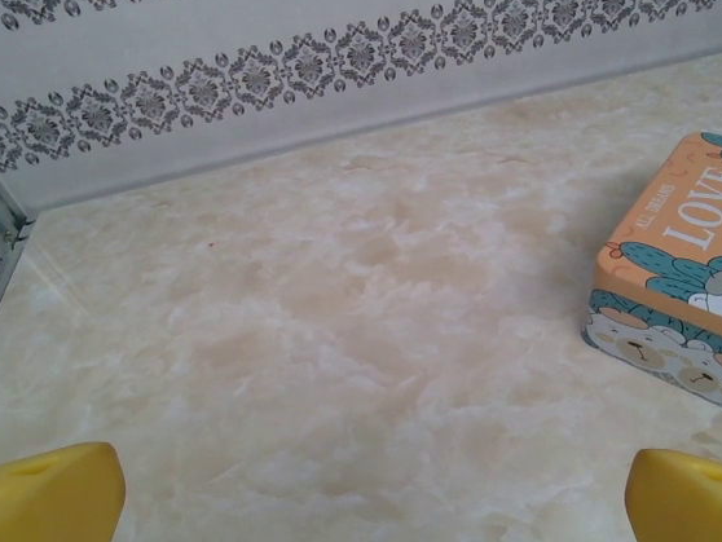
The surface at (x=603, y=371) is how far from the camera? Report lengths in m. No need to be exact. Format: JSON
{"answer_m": 0.33}
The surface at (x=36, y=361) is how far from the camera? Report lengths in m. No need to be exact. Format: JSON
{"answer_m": 0.41}
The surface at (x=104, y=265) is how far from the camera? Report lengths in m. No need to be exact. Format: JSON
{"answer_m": 0.49}
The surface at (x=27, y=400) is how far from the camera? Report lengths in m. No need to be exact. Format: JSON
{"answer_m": 0.39}
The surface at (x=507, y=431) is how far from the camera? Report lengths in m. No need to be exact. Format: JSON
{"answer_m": 0.31}
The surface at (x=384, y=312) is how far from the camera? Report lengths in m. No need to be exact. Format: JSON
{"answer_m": 0.39}
